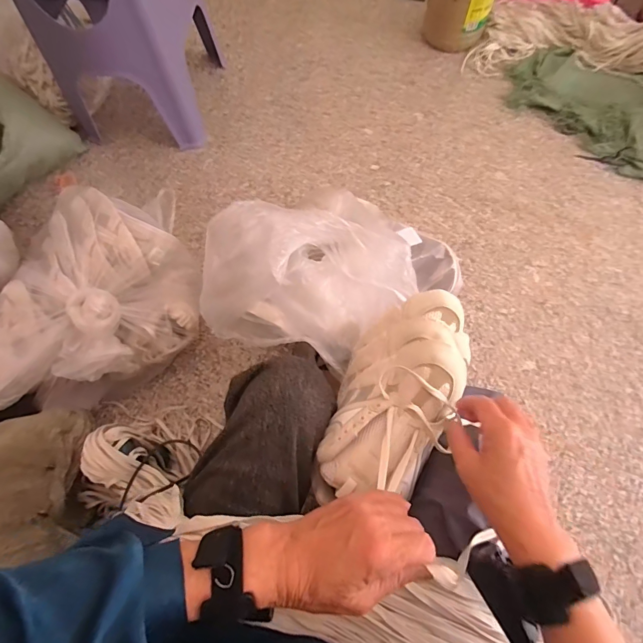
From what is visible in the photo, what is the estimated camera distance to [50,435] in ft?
2.152

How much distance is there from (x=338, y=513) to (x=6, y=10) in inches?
52.22

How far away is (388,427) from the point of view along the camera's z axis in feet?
1.346

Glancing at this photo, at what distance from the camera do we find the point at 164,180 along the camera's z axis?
1.071 meters

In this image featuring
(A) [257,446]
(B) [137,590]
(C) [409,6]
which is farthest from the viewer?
(C) [409,6]

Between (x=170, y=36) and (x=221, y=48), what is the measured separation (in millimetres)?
355

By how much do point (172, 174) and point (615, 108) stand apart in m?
1.293

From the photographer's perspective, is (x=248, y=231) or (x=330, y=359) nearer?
(x=330, y=359)

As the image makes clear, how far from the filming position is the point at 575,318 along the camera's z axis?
95.5cm

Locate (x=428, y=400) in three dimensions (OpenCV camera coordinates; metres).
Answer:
(0.114, 0.084, 0.415)

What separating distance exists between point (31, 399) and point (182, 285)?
0.353 m

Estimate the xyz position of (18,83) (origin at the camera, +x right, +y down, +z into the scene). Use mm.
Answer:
(-724, -569, 932)

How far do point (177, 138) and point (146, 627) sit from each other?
3.668 feet

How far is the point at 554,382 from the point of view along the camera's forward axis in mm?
895

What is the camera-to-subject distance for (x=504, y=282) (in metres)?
0.985

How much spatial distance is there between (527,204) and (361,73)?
65.6cm

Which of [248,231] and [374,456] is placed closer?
[374,456]

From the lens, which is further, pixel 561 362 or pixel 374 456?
pixel 561 362

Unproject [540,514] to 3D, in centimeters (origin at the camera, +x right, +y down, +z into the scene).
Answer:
(17.2, 15.1, 30.7)

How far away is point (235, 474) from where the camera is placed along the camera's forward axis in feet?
1.302

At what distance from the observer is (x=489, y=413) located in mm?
358

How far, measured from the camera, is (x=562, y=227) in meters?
1.046

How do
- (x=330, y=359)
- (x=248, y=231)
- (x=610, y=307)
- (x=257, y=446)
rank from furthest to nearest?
(x=610, y=307)
(x=248, y=231)
(x=330, y=359)
(x=257, y=446)
